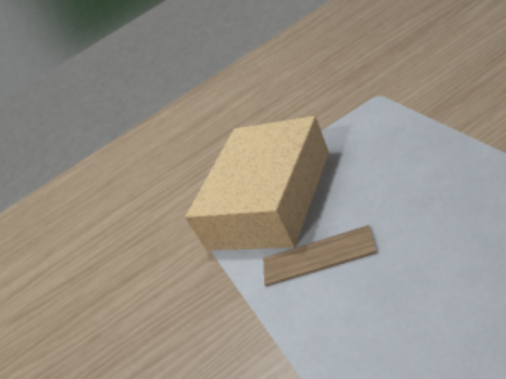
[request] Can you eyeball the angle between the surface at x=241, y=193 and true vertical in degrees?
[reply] 90
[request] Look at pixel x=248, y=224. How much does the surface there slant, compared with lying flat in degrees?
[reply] 90
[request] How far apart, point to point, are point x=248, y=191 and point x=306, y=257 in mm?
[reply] 83
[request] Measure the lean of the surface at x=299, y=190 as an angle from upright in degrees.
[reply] 0
